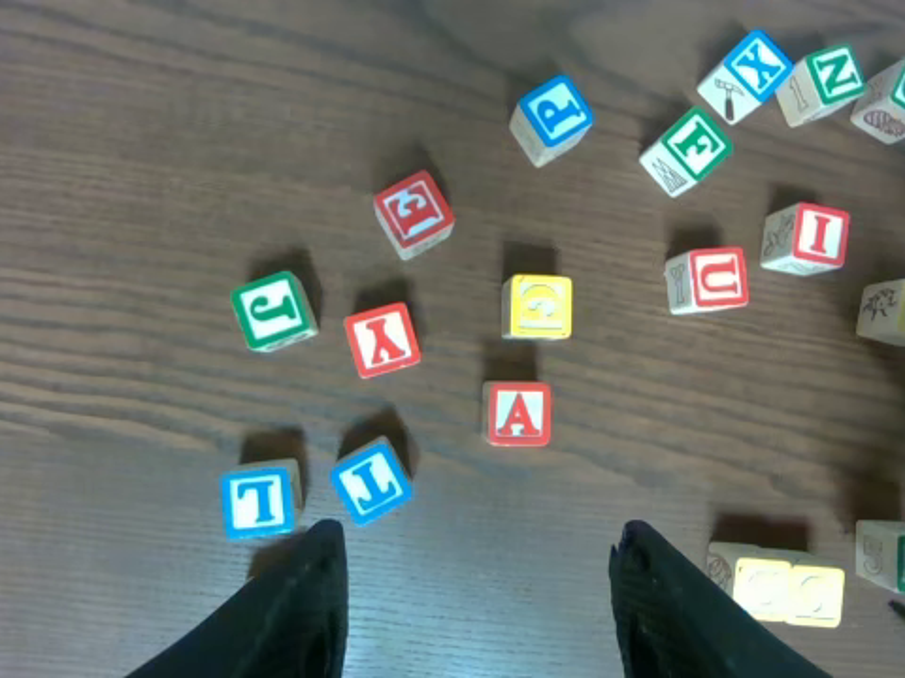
approach-axis distance from the jaw tips to the yellow block near (540, 292):
0.209 m
hand lateral shift for the yellow block near (540, 292):
right by 0.032 m
